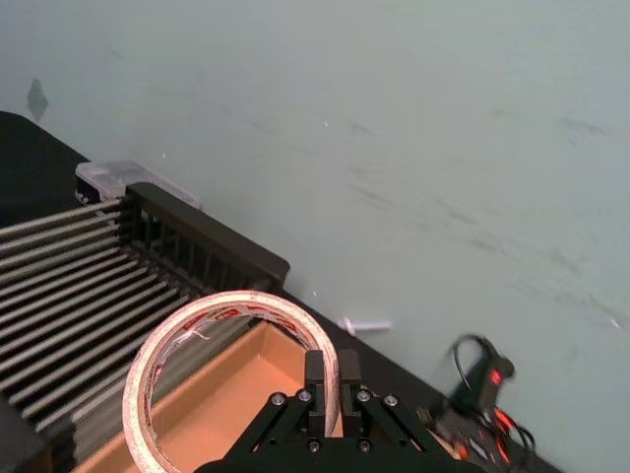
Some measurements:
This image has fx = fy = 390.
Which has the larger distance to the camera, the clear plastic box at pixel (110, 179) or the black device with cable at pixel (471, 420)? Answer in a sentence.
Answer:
Of the clear plastic box at pixel (110, 179) and the black device with cable at pixel (471, 420), the one with the larger depth is the clear plastic box.
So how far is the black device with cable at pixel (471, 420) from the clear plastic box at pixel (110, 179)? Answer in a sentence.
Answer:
Going straight from the black device with cable at pixel (471, 420) to the clear plastic box at pixel (110, 179) covers 50.7 cm.
